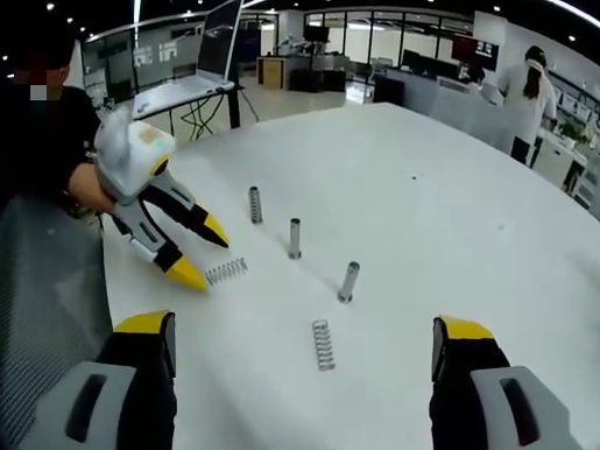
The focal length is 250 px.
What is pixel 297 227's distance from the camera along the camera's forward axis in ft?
0.927

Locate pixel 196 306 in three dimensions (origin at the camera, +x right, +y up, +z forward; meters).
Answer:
(-0.118, -0.094, 0.256)

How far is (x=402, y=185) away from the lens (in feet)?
1.513

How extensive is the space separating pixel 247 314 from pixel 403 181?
1.297 ft

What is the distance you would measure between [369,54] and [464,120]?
549.9 centimetres

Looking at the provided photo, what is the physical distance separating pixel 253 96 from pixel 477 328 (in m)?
4.998

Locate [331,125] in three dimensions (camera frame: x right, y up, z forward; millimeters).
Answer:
(99, 309, 721)

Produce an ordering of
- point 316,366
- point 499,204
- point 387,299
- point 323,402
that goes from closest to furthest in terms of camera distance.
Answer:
point 323,402 < point 316,366 < point 387,299 < point 499,204

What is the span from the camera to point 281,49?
14.864ft

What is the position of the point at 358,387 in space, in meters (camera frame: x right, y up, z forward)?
(0.055, -0.155, 0.193)

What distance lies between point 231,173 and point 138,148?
12.05 inches

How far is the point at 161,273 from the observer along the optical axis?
28.6 centimetres

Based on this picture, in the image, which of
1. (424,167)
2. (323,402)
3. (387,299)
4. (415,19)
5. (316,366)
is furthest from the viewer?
(415,19)

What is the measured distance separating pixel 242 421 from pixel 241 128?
2.312 feet

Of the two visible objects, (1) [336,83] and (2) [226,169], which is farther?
(1) [336,83]

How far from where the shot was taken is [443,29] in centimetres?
372.1

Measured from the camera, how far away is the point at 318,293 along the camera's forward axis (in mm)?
278

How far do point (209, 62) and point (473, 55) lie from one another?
311.1cm

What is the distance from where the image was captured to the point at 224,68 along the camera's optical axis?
1.630ft

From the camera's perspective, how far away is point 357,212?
393mm

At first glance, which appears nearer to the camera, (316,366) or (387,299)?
(316,366)

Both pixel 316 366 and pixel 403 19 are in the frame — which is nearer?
pixel 316 366

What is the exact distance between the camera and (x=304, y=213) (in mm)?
385
